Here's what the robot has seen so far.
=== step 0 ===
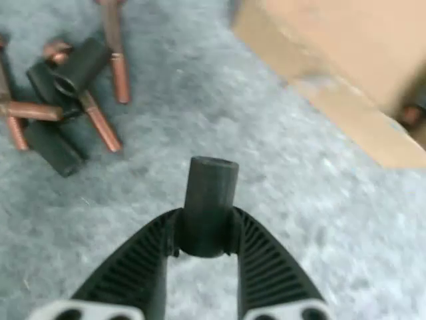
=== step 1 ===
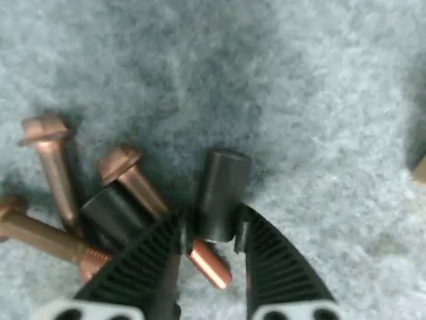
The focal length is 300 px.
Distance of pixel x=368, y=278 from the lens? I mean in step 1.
13.3 cm.
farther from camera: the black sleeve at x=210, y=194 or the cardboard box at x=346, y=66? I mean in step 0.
The cardboard box.
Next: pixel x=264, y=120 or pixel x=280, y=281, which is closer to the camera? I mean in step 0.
Pixel x=280, y=281.
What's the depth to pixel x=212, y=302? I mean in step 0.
19.4 cm.
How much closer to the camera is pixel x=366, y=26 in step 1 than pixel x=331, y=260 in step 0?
9.3 cm.
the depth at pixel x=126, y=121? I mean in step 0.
19.3 cm.
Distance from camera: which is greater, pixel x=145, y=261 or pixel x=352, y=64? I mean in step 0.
Pixel x=352, y=64.
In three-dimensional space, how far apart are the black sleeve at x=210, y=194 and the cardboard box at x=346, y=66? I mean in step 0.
16.2 cm.
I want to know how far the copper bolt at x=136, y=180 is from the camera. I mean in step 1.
11.4 cm.
